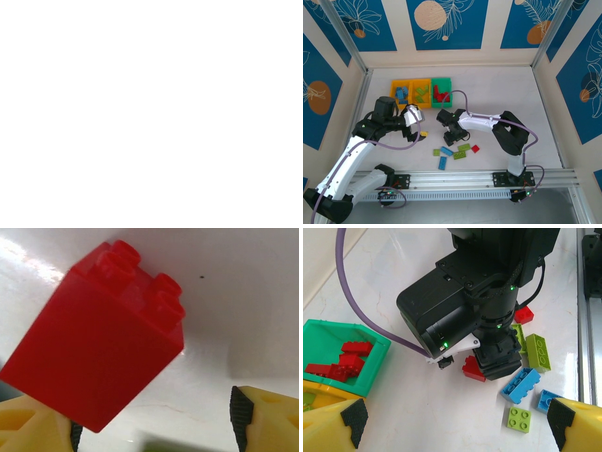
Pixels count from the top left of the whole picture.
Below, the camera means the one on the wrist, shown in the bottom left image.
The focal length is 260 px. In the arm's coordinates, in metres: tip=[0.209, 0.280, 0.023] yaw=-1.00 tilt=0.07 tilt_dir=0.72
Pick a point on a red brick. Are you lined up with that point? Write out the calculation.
Red brick: pixel (98, 350)
Going straight down, the gripper lands at: (162, 378)
Gap right in the picture ≈ -0.015 m
Gap up in the picture ≈ 0.036 m
Picture right, in the arm's axes = (cos(yaw), sin(yaw)) = (cos(-1.00), sin(-1.00)) = (0.540, -0.841)
Picture up, in the arm's axes = (-sin(yaw), cos(yaw)) = (0.841, 0.540)
Move = gap right * picture right + gap up * picture up = -0.015 * (0.540, -0.841) + 0.036 * (0.841, 0.540) = (0.022, 0.032) m
Target = tip + move = (0.209, 0.280) + (0.022, 0.032) = (0.231, 0.312) m
Distance to move = sqrt(0.022^2 + 0.032^2) = 0.039 m
Lined up (within 0.02 m)? 0.039 >= 0.02, so no
